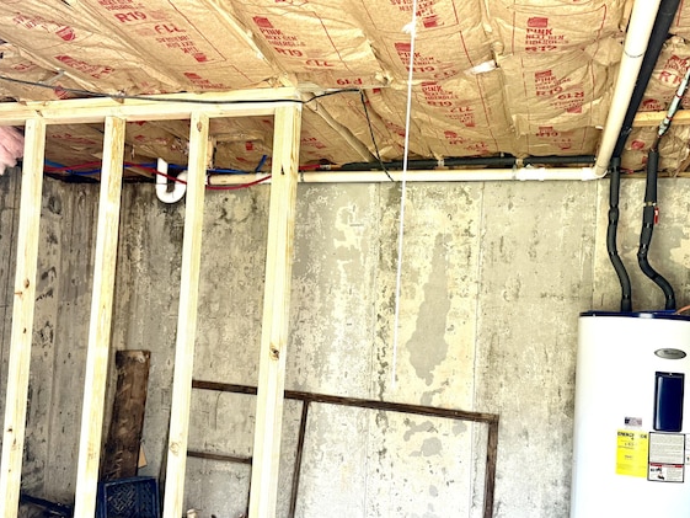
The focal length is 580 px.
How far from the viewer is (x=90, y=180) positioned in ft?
12.3

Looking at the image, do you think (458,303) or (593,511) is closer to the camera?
(593,511)

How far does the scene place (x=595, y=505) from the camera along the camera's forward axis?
2.44 m

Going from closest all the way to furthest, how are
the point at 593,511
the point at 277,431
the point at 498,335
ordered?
the point at 277,431 < the point at 593,511 < the point at 498,335

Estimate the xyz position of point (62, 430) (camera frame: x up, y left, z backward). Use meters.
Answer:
(-1.10, 1.82, -3.67)

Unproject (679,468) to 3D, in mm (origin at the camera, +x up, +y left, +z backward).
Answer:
(-828, -1324, -2337)

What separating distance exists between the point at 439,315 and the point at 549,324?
1.87 ft

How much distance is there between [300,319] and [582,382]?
158 cm

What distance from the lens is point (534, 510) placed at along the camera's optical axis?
9.92 ft

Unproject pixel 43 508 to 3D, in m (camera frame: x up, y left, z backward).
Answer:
(-1.47, 1.78, -3.36)

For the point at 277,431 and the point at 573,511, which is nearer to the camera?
the point at 277,431

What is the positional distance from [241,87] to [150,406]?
92.8 inches

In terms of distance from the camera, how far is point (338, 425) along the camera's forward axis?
3338 mm

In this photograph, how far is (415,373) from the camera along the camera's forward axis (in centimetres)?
324

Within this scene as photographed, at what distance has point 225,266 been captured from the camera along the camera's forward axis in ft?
11.8

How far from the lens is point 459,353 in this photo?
10.5 ft

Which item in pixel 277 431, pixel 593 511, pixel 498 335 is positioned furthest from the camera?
pixel 498 335

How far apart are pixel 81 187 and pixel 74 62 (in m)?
1.99

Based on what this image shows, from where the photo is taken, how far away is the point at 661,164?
112 inches

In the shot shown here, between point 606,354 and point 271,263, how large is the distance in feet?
4.77

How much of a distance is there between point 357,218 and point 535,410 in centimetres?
143

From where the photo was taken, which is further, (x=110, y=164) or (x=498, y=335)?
(x=498, y=335)

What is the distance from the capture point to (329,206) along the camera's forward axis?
11.3ft
